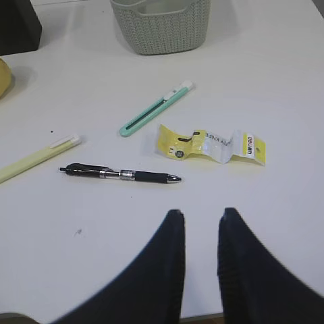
Moving forward 0.1 metres along where it's aimed, does the hand stay short of the black pen located at (120, 174)?
Answer: yes
Is the target, the black pen located at (120, 174), left or right of where the fingers are? Reply in plain English.
Answer: Left, as far as I can tell.
